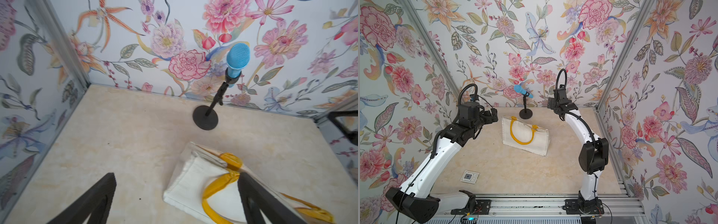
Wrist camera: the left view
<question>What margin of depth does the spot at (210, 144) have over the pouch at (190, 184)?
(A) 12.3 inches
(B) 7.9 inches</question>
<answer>B</answer>
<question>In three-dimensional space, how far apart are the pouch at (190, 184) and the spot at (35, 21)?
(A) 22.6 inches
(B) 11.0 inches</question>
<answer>A</answer>
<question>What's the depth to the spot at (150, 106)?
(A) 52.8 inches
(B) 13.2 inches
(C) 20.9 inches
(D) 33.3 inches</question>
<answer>C</answer>
